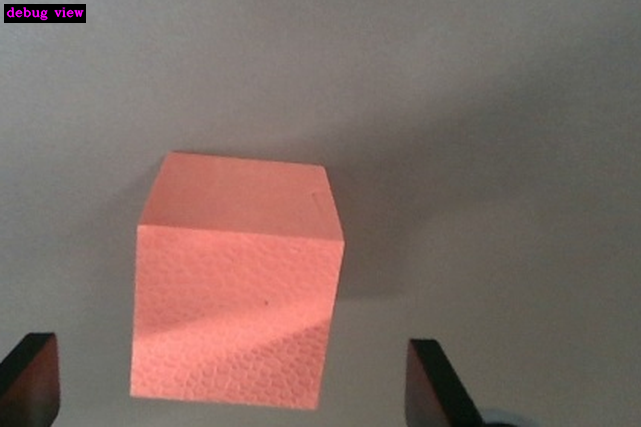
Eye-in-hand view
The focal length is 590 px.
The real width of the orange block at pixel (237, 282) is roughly 59 mm.
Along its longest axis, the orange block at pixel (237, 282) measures 83 mm.
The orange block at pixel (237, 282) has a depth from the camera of 172 mm.
